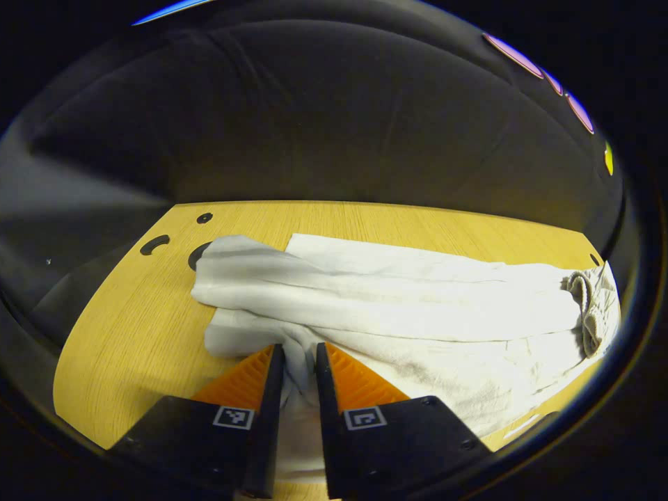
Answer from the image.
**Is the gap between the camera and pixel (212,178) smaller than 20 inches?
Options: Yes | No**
Yes

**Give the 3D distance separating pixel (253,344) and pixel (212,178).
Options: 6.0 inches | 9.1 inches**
9.1 inches

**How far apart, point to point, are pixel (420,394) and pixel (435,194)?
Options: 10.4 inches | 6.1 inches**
10.4 inches

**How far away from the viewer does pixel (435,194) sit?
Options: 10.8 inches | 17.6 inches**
10.8 inches

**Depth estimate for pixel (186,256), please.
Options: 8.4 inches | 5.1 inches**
8.4 inches

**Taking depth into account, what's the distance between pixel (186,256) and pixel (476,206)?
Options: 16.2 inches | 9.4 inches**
16.2 inches

